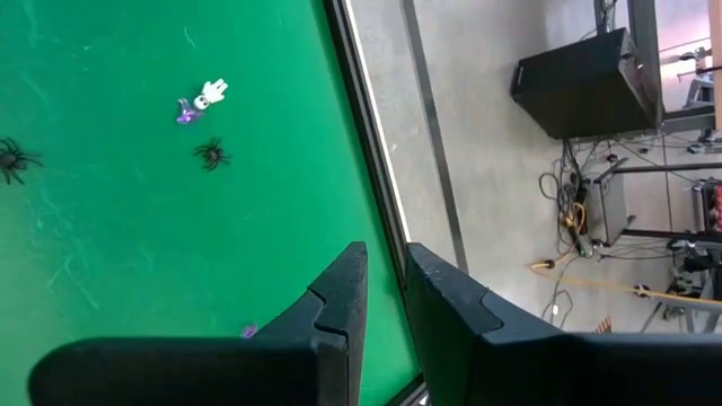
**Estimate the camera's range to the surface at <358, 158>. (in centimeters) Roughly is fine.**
Maybe 45 cm.

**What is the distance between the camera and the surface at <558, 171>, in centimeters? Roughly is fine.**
Looks like 250 cm.

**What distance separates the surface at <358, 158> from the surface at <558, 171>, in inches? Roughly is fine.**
Best guess: 97 in.

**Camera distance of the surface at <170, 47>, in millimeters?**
Approximately 329 mm.

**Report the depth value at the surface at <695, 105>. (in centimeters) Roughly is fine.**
Maybe 225 cm.

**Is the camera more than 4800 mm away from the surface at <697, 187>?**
no

